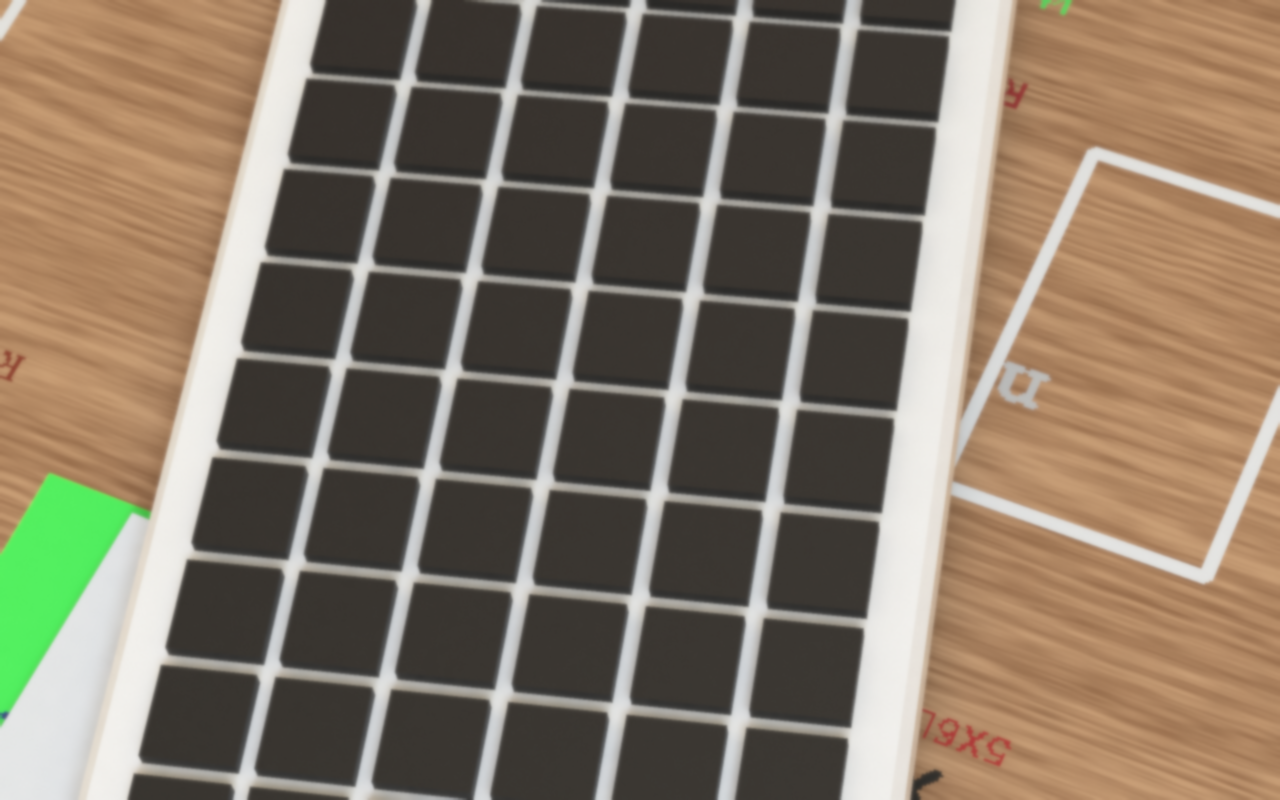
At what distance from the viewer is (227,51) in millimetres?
647

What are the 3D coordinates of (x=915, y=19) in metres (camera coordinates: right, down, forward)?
(0.048, -0.066, 0.611)

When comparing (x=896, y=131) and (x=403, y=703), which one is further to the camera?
(x=896, y=131)

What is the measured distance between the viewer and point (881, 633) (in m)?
0.557

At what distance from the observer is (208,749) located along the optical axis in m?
0.555

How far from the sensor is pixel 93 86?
64.6cm

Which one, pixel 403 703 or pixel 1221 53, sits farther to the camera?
pixel 1221 53

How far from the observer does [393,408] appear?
1.912 ft

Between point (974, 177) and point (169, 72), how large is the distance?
153 millimetres

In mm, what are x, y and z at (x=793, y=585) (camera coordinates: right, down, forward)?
(24, 29, 559)

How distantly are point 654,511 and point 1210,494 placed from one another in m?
0.092

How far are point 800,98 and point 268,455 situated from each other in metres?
0.110

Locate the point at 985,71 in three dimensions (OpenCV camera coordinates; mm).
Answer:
(60, -57, 608)

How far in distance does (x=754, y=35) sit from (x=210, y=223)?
10.3cm

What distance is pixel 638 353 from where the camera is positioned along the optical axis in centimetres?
58.3

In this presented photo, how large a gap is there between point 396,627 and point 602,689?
0.037m

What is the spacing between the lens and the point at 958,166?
0.599m

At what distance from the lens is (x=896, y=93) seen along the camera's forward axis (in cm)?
60.4

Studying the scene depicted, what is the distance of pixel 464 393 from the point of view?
0.583 m

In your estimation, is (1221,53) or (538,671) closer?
(538,671)
